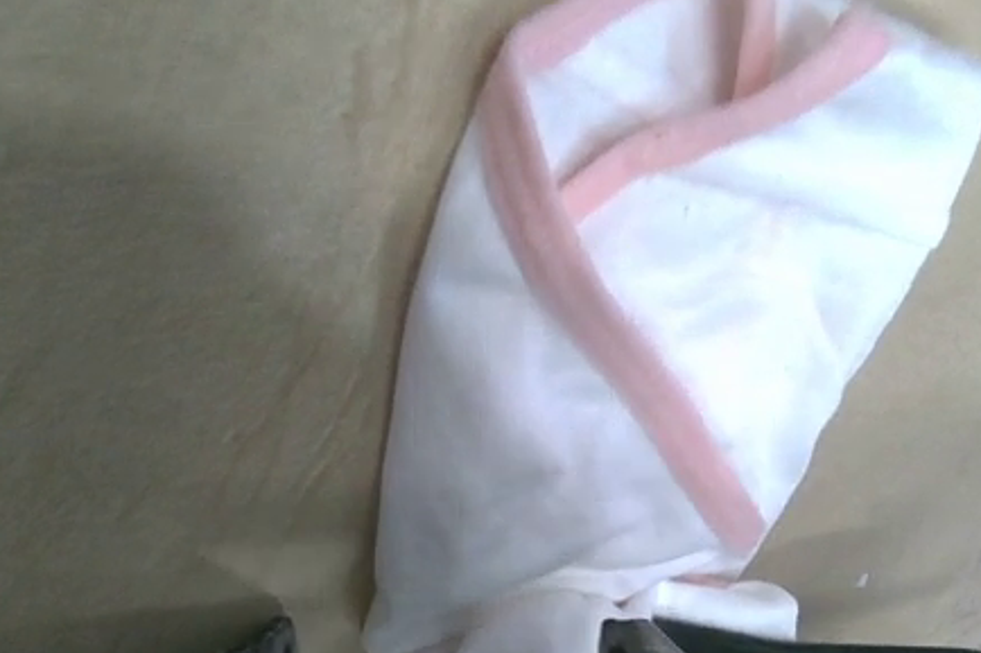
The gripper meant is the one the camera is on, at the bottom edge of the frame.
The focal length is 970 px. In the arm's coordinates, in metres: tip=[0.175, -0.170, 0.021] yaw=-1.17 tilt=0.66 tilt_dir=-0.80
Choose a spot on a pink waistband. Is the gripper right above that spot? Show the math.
Pink waistband: pixel (541, 204)
Going straight down, the gripper lands at: (446, 617)
Gap right in the picture ~ 0.019 m
Gap up in the picture ~ 0.062 m
Picture right, in the arm's axes = (cos(yaw), sin(yaw)) = (cos(-1.17), sin(-1.17)) = (0.390, -0.921)
Picture up, in the arm's axes = (-sin(yaw), cos(yaw)) = (0.921, 0.390)
Move = gap right * picture right + gap up * picture up = 0.019 * (0.390, -0.921) + 0.062 * (0.921, 0.390) = (0.065, 0.007) m
New position = tip + move = (0.175, -0.170) + (0.065, 0.007) = (0.240, -0.163) m
Length of the move = sqrt(0.065**2 + 0.007**2) = 0.065 m
Lined up (within 0.02 m)? 0.065 >= 0.02, so no
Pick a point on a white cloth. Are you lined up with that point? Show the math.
White cloth: pixel (713, 161)
Going straight down, the gripper lands at: (446, 617)
Gap right in the picture ~ 0.049 m
Gap up in the picture ~ 0.063 m
Picture right, in the arm's axes = (cos(yaw), sin(yaw)) = (cos(-1.17), sin(-1.17)) = (0.390, -0.921)
Picture up, in the arm's axes = (-sin(yaw), cos(yaw)) = (0.921, 0.390)
Move = gap right * picture right + gap up * picture up = 0.049 * (0.390, -0.921) + 0.063 * (0.921, 0.390) = (0.077, -0.021) m
New position = tip + move = (0.175, -0.170) + (0.077, -0.021) = (0.252, -0.191) m
Length of the move = sqrt(0.077**2 + (-0.021)**2) = 0.080 m
Lined up (within 0.02 m)? 0.080 >= 0.02, so no
